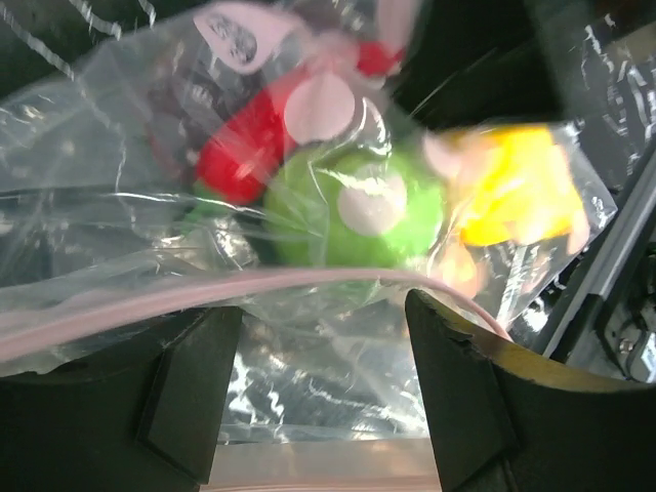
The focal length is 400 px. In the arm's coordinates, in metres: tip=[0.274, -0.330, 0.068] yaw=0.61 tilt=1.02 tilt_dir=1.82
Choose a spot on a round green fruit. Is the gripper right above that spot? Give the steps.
Round green fruit: pixel (356, 209)
Going straight down, the gripper lands at: (274, 295)
Offset right in the picture ≈ 0.019 m
Offset up in the picture ≈ 0.038 m
Picture right, in the arm's axes = (cos(yaw), sin(yaw)) = (cos(0.61), sin(0.61)) = (0.820, 0.573)
Picture up, in the arm's axes = (-sin(yaw), cos(yaw)) = (-0.573, 0.820)
Move = offset right · picture right + offset up · picture up = 0.019 · (0.820, 0.573) + 0.038 · (-0.573, 0.820) = (-0.006, 0.042) m
New position = tip + move = (0.274, -0.330) + (-0.006, 0.042) = (0.268, -0.288) m
Length of the move = √((-0.006)² + 0.042²) = 0.042 m
Lined up (within 0.02 m)? 0.042 ≥ 0.02, so no
